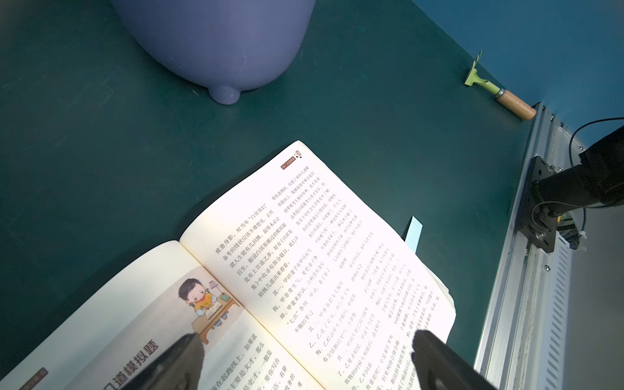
To line the light blue sticky note up vertically with the book in the picture, must the light blue sticky note slide to the right?
no
After rotating the image 180 degrees, would the light blue sticky note be shown higher than the book?
no
If a person has spotted the light blue sticky note, is looking leftward in the picture the right advice for finding the book?
yes
